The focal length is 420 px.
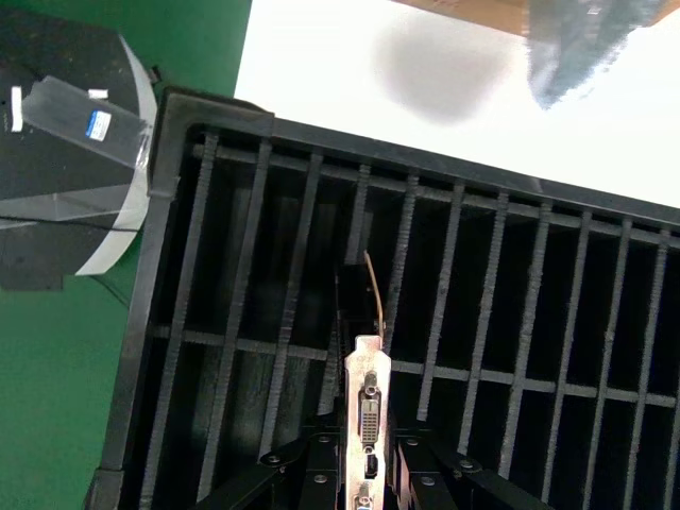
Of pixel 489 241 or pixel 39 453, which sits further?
pixel 39 453

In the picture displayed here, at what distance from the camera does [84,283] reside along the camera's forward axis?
1.053 meters

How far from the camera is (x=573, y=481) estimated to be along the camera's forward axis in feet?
1.182

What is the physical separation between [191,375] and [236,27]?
1.025 metres

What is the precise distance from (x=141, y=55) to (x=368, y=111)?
87.4 centimetres

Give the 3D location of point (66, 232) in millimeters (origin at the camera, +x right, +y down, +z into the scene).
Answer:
(-548, -51, 820)

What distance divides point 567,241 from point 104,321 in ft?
3.560

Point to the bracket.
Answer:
[367, 415]

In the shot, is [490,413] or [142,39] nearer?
[490,413]

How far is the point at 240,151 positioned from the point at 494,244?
0.215 m

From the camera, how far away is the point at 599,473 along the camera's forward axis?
375mm

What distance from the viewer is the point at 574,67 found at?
0.196 meters

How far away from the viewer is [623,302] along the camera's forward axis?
1.249 ft

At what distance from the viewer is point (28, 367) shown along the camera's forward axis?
3.400ft

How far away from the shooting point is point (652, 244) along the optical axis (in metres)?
0.365

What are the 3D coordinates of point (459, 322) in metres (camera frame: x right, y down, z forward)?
(0.101, 0.056, 0.359)

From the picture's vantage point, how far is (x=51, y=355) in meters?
1.045

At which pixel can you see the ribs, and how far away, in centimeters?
[440, 306], 33.5 centimeters

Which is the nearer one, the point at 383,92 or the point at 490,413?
the point at 490,413
